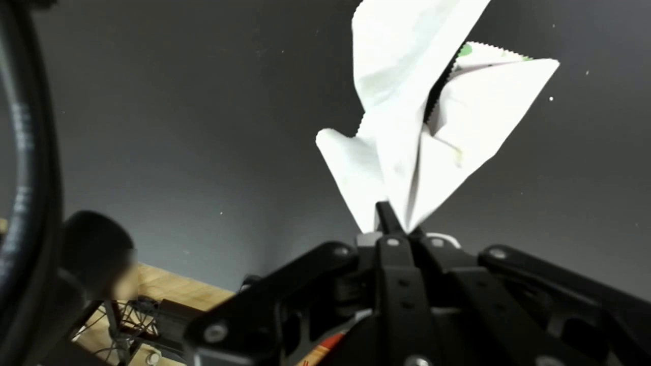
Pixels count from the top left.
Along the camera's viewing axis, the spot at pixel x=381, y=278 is 9.9 centimetres out.
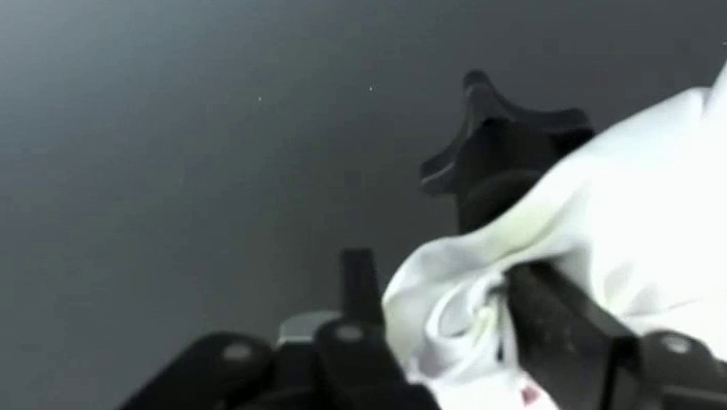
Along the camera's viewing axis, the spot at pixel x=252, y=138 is 42.0 centimetres out.
